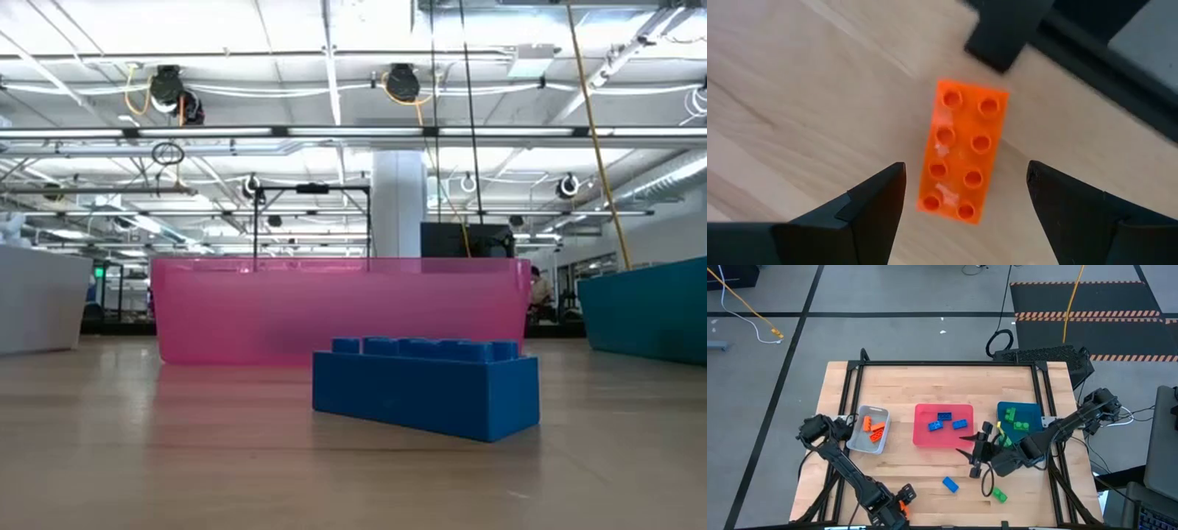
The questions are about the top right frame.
[request] From fingertips to the orange block located at (963,151), what's the distance? Round it. Tell me briefly.
[reply] Roughly 1 centimetre.
